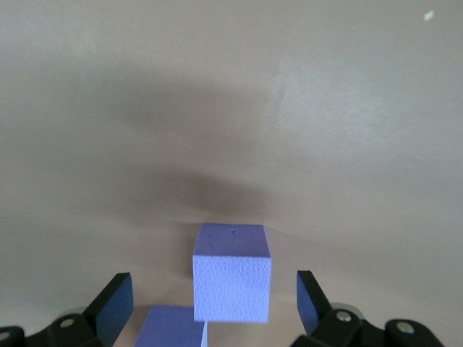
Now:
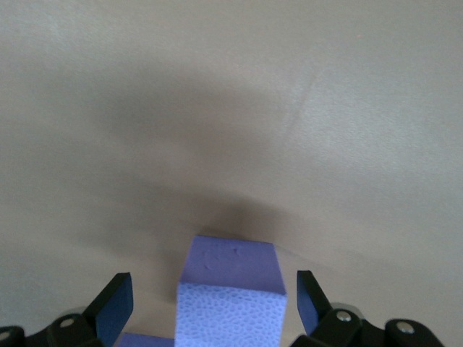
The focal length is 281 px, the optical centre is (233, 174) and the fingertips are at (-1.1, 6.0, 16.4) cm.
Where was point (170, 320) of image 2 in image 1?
[188, 292]
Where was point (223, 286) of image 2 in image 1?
[226, 256]
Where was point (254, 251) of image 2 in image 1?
[248, 231]
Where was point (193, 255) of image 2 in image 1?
[201, 237]
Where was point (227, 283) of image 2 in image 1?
[228, 254]
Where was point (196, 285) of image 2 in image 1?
[206, 257]
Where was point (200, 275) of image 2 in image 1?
[208, 251]
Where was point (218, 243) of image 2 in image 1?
[220, 228]
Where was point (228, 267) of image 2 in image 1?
[228, 244]
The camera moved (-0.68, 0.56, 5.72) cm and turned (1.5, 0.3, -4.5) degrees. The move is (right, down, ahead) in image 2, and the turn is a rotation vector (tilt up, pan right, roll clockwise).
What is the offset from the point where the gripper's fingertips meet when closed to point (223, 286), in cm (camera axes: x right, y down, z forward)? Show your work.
Same point in image 1: (226, 256)
Lens distortion: small
Without the rotation = (226, 256) rotated by (-1.5, -0.3, 4.5) degrees = (218, 263)
Parallax in y = 263 − 286 = -23 px
Pixels from centre = 263 − 174 = 89 px
Depth = (focal length × move down − pixels from centre × move ahead) ÷ parallax = (281 × 0.56 − 89 × 5.72) ÷ (-23) = (157.36 − 509.08) ÷ (-23) = -351.72 ÷ (-23) = 15.3 cm
Right of the camera = (x − centre x) × depth ÷ focal length = (223 − 233) × 15.3 ÷ 281 = -0.5 cm
Down from the camera = (y − centre y) × depth ÷ focal length = (286 − 174) × 15.3 ÷ 281 = 6.1 cm
Offset = (right, down, depth) − fingertips = (-0.5, 6.1, 15.3) − (-1.1, 6.0, 16.4) = (0.6, 0.1, -1.1) cm
Between the fingers? yes
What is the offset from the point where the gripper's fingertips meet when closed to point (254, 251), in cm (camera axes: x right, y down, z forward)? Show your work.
Same point in image 1: (248, 231)
Lens distortion: small
Without the rotation = (248, 231) rotated by (-1.5, -0.3, 4.5) degrees = (242, 240)
Parallax in x = 242 − 254 = -12 px
Pixels from centre = 242 − 233 = 9 px
Depth = (focal length × move right − pixels from centre × move ahead) ÷ parallax = (281 × (-0.68) − 9 × 5.72) ÷ (-12) = (-191.08 − 51.48) ÷ (-12) = -242.56 ÷ (-12) = 20.2 cm
Right of the camera = (x − centre x) × depth ÷ focal length = (254 − 233) × 20.2 ÷ 281 = 1.5 cm
Down from the camera = (y − centre y) × depth ÷ focal length = (251 − 174) × 20.2 ÷ 281 = 5.5 cm
Offset = (right, down, depth) − fingertips = (1.5, 5.5, 20.2) − (-1.1, 6.0, 16.4) = (2.6, -0.5, 3.8) cm
Between the fingers? no
